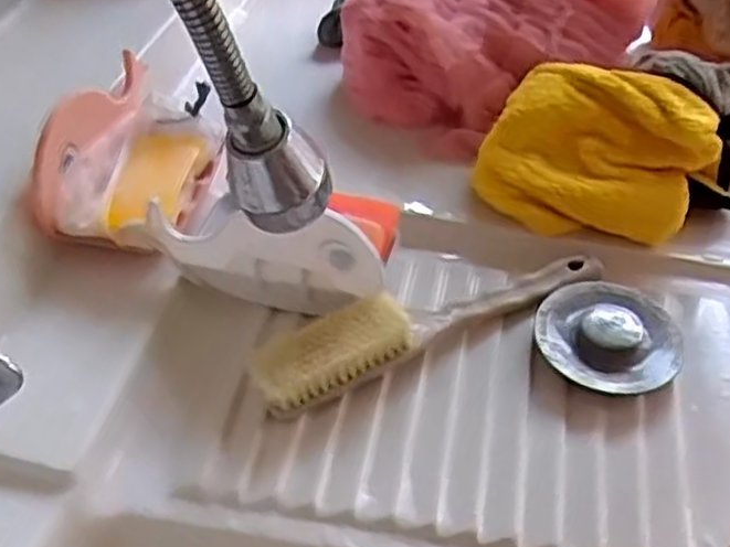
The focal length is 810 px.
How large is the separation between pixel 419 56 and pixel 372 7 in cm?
5.7

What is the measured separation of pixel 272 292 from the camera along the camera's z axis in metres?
0.502

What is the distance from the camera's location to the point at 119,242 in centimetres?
49.5

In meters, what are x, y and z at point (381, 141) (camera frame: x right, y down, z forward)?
(0.013, -0.106, 0.648)

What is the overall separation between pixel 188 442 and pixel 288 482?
6.3 centimetres

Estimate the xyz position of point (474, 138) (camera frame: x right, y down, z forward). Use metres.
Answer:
(0.081, -0.100, 0.600)

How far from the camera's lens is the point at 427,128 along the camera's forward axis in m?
0.633

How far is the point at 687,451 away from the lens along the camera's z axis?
440mm

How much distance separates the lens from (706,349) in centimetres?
48.9

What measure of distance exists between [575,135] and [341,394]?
238 mm

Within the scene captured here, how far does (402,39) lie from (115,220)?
0.843ft

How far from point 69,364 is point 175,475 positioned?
85 mm

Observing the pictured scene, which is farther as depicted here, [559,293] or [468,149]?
[468,149]

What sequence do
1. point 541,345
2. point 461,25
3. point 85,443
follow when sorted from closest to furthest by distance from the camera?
1. point 85,443
2. point 541,345
3. point 461,25

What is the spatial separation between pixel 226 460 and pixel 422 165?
11.79 inches

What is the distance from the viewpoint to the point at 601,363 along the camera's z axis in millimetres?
458

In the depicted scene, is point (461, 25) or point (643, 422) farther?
point (461, 25)

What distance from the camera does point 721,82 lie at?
23.51 inches

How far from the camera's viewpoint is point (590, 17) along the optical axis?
0.618 meters

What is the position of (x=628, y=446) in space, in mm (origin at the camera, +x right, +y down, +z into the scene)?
(142, 93, 442)

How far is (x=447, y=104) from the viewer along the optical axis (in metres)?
0.617

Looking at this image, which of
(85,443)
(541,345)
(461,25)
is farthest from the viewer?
(461,25)
